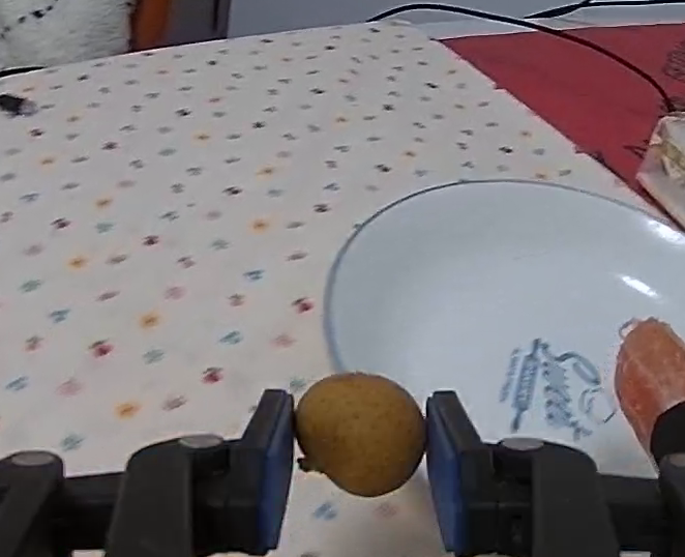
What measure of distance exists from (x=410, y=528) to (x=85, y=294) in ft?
0.549

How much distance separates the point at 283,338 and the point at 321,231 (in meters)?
0.077

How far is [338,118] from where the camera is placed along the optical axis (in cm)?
46.7

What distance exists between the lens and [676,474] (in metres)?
0.094

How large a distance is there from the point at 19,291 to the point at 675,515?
0.292 m

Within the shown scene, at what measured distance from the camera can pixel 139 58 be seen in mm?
499

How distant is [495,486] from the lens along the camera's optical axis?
4.30 inches

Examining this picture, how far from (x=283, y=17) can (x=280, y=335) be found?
4.886 feet

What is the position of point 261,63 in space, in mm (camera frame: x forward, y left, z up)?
(515, 56, 147)

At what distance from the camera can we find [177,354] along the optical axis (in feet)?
0.996

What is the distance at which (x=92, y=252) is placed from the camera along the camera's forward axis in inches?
13.46

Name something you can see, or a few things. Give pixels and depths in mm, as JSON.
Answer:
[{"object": "white plate", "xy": [477, 250], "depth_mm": 350}, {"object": "small brown round fruit", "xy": [360, 431], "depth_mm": 141}]

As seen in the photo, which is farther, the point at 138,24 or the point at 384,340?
the point at 138,24

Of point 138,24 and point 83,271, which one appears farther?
point 138,24

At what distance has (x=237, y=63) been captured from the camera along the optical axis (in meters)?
0.510

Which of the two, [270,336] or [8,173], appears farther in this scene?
[8,173]

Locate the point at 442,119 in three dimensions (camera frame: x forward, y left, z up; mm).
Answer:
(487, -64, 102)

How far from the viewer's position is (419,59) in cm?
55.3
